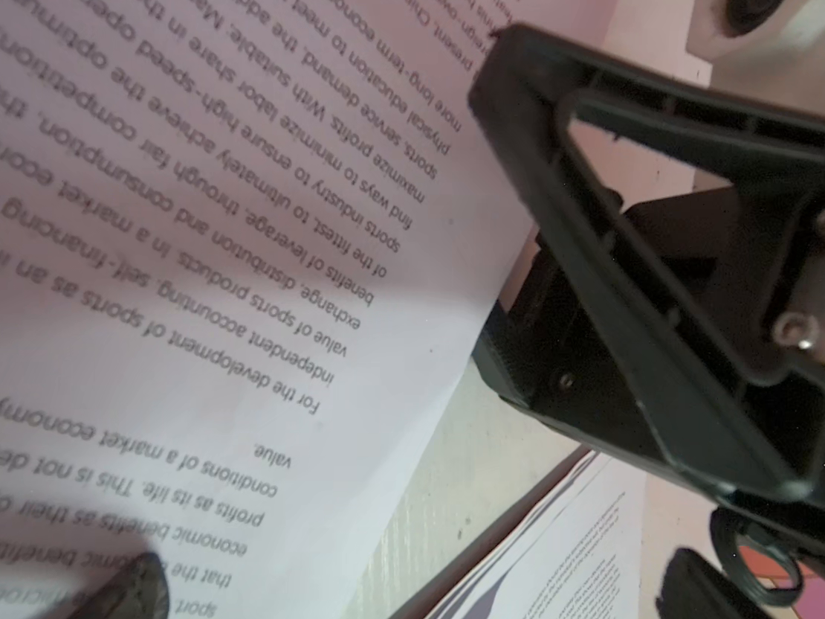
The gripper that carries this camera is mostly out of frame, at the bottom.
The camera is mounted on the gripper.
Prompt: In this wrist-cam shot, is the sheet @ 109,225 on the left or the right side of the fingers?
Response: The sheet @ 109,225? left.

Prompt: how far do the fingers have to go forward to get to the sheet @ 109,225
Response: 2 centimeters forward.

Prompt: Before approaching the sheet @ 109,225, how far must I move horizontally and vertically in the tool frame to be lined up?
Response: Move the gripper 5 centimeters left and 6 centimeters up.

